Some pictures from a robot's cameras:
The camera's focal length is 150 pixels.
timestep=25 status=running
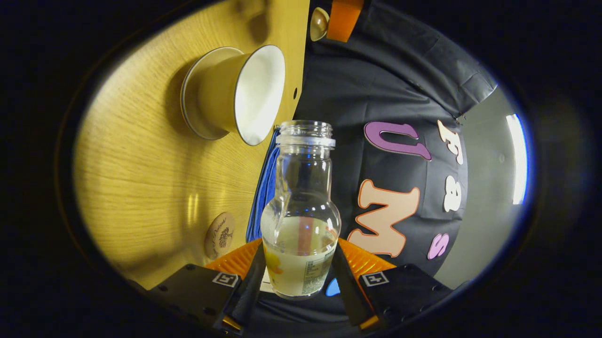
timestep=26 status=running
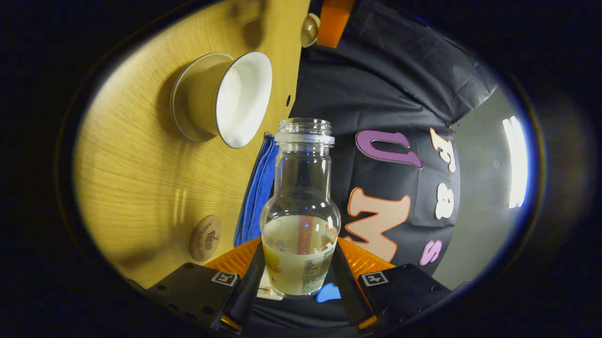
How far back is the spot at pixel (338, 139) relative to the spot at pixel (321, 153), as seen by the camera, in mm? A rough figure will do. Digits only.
565
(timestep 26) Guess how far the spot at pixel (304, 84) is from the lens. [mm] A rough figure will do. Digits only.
751
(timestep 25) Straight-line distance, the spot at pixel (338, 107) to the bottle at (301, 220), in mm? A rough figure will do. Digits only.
736
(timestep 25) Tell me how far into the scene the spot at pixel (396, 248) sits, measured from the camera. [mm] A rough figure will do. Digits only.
498
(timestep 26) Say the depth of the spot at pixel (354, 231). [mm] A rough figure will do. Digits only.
534
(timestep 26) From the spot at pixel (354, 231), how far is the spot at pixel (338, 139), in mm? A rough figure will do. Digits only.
461
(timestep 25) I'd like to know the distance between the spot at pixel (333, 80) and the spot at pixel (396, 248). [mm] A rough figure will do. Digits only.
1042
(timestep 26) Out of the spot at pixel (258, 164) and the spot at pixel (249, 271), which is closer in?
spot at pixel (249, 271)
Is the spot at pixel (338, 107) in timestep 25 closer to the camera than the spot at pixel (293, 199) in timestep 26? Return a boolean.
false
